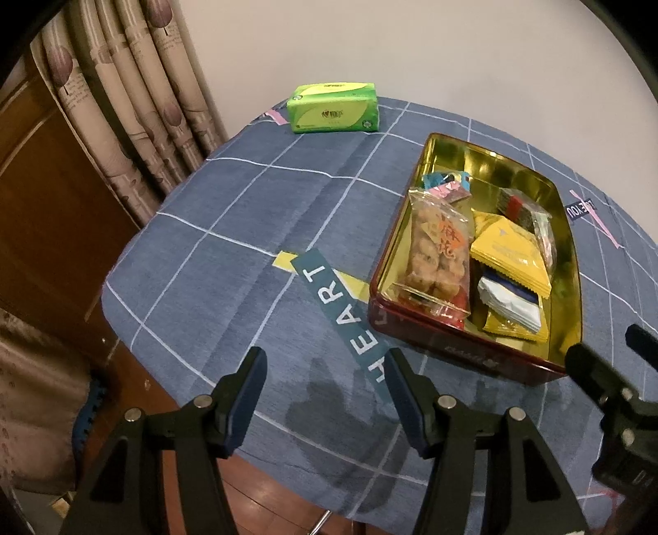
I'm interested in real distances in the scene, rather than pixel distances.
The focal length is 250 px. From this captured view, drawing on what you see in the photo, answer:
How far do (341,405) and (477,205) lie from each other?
249mm

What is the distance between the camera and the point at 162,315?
211mm

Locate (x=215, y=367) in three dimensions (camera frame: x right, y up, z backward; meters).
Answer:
(-0.088, -0.067, -0.183)

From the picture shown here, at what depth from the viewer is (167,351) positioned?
0.631 ft

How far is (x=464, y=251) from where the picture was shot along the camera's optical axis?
14.9 centimetres

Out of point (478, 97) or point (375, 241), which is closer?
point (375, 241)

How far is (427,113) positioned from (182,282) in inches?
18.70

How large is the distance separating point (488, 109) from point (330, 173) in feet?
1.198

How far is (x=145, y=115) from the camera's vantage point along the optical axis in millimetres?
444

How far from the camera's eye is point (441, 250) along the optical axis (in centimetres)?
14.6

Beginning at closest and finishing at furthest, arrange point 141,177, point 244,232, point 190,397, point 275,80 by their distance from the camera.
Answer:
point 190,397 → point 244,232 → point 275,80 → point 141,177

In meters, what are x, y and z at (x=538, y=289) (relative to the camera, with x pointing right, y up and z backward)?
(0.153, -0.004, -0.132)

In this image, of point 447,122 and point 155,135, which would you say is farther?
point 155,135

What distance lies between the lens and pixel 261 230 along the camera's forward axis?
0.248 metres

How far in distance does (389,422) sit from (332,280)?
12.0 centimetres

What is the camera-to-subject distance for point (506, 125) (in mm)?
318

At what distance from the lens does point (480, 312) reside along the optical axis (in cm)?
17.9

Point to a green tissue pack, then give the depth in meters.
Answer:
(333, 107), 0.299 meters
